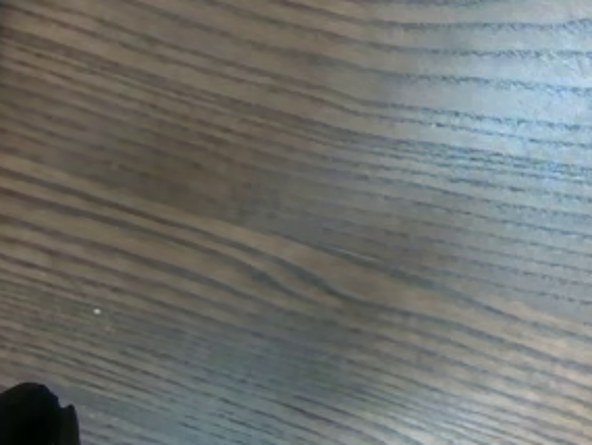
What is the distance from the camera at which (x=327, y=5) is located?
8.55 inches

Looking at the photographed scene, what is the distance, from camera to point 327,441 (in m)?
0.240

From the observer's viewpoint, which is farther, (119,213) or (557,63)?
(119,213)

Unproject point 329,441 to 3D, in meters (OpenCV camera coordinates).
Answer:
(0.012, 0.076, 0.240)

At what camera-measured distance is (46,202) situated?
23.9cm

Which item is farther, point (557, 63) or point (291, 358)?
point (291, 358)

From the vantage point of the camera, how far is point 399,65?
0.712 ft

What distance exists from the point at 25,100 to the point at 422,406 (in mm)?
169

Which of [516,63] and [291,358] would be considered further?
[291,358]

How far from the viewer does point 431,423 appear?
23.5 centimetres

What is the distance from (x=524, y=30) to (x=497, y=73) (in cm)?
1.7

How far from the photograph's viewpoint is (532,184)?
217 millimetres

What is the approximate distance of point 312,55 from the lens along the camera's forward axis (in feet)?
0.723

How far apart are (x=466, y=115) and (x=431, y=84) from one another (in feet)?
0.051

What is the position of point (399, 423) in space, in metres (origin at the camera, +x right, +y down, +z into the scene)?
(0.037, 0.070, 0.236)

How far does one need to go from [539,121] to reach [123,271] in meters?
0.149

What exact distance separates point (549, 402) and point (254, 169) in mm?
129

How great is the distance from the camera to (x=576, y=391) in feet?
0.743

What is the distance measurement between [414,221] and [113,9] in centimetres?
12.1

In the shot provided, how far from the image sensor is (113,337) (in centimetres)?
24.4

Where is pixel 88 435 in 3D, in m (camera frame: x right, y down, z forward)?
(-0.071, 0.074, 0.251)
